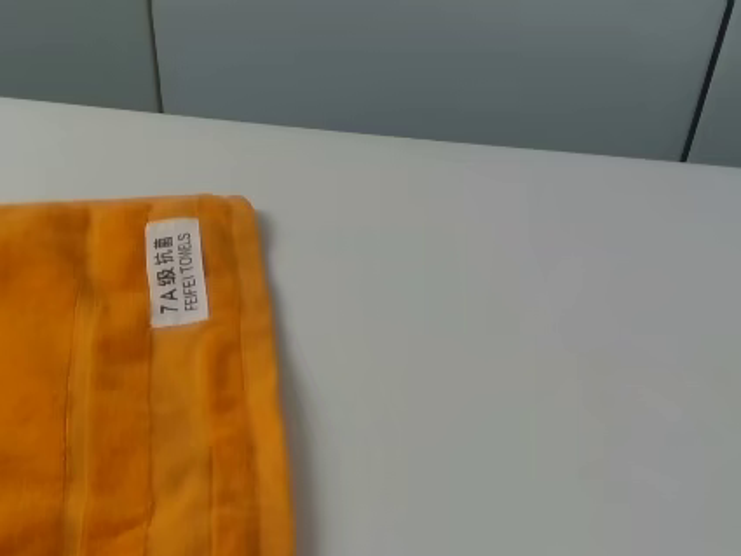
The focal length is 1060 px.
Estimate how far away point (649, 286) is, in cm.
52.8
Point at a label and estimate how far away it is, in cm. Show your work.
Pixel: (175, 271)
Endpoints: (149, 274), (203, 270)
Apparent span = sqrt((203 - 149)^2 + (274 - 270)^2) = 54 px
True span ≈ 2.6 cm
Depth = focal length * true span / apparent span = 1060 * 2.6 / 54 = 51.0 cm
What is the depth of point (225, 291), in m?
0.514
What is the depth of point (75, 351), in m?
0.487
